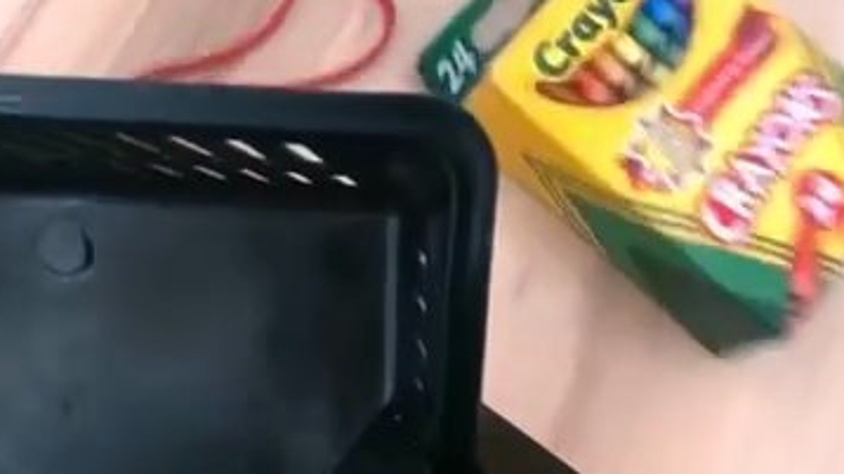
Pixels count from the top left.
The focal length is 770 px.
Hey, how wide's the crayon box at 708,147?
Looks like 10 centimeters.

